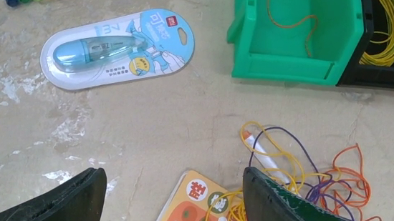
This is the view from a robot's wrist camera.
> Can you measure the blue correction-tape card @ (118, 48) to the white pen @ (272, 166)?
Roughly 0.211 metres in a straight line.
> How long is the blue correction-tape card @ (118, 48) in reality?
I'd say 0.170 metres.
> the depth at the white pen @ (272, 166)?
It's 0.340 metres away.
